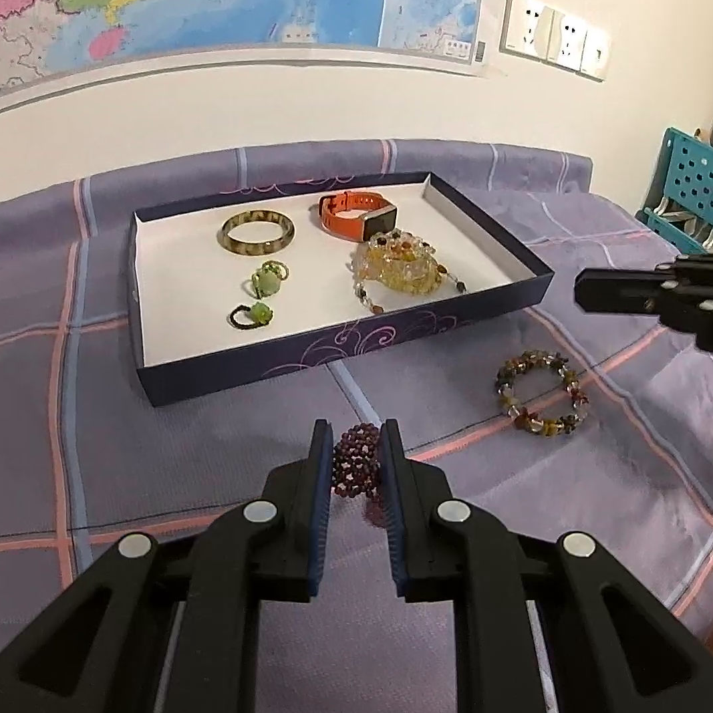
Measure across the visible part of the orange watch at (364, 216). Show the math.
Real size ~ 6.6 cm
Edge pixels: (319, 213), (395, 219)
Apparent size = sqrt((395 - 319)**2 + (219 - 213)**2) = 76 px
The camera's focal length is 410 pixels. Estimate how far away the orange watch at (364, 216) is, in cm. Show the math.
Depth = focal length * real size / apparent size = 410 * 6.6 / 76 = 35.6 cm
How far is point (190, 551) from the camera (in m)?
0.072
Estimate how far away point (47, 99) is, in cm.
26.2
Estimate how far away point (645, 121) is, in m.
0.610
